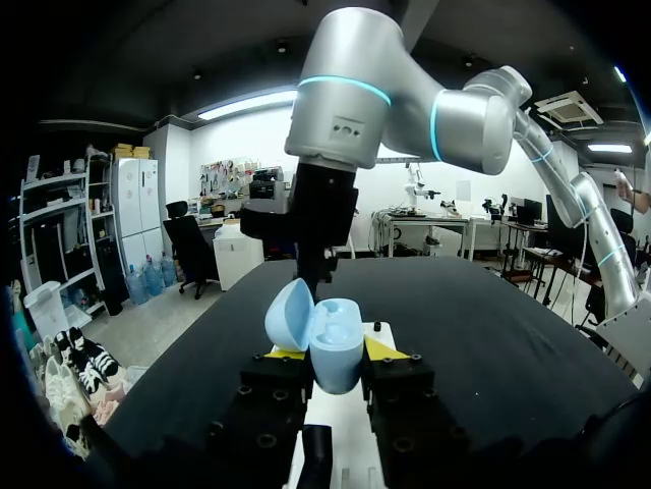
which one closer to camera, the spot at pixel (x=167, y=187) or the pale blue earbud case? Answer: pale blue earbud case
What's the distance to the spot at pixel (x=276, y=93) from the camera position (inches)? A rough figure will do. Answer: 83
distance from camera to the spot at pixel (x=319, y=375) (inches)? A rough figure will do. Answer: 4
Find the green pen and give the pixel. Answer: no green pen in this image
